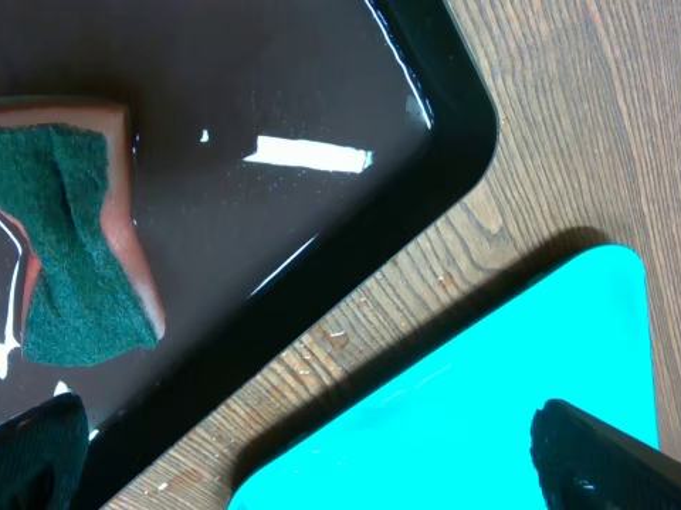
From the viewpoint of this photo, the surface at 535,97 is 23.7 cm away.
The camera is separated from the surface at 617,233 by 30.5 cm.
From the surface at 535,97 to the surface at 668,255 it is 18.5 cm.
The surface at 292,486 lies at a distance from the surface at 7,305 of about 19.5 cm.
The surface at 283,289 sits 21.0 cm from the camera.
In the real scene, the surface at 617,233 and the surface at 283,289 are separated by 22.7 cm, point to point.
